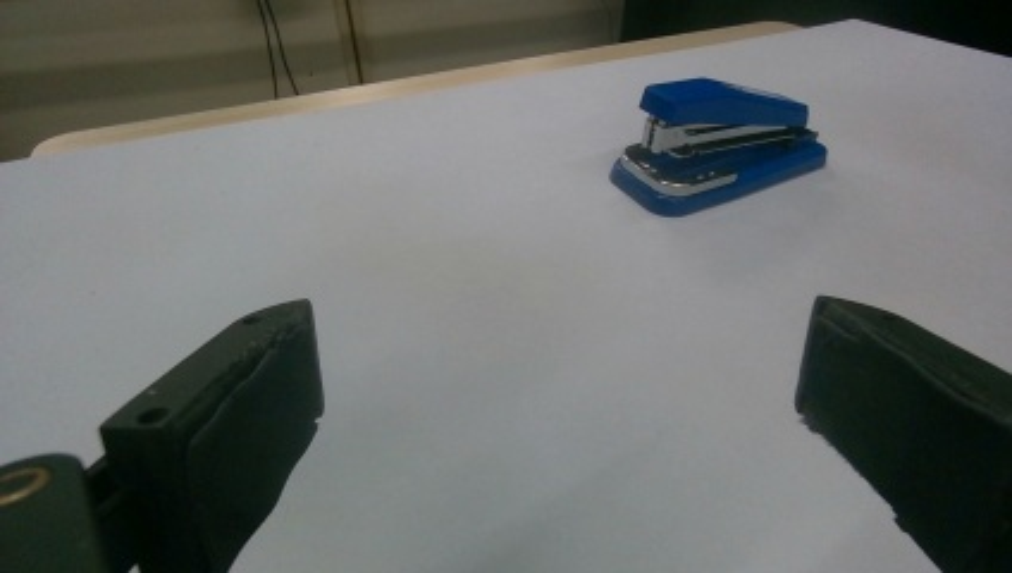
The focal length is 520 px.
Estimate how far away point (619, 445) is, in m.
0.174
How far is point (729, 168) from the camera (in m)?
0.288
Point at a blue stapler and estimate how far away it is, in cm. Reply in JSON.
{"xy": [729, 142], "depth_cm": 28.8}
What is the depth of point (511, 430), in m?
0.178
